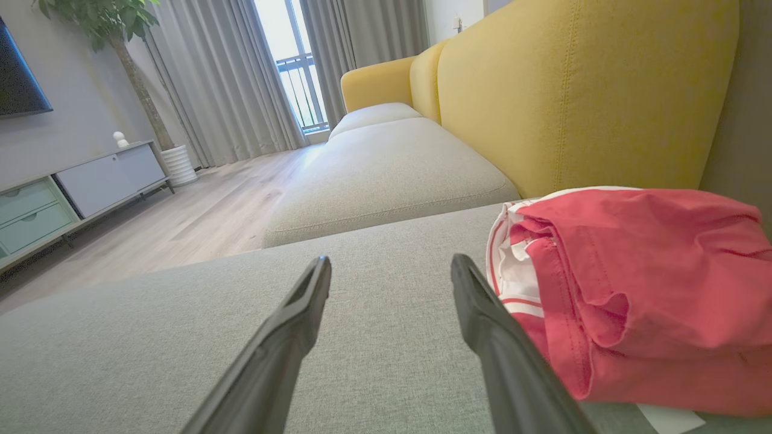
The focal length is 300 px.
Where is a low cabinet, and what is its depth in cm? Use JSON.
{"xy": [73, 186], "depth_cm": 180.6}
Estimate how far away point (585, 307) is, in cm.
16.4
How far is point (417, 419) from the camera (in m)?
0.178
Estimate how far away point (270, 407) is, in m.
0.061
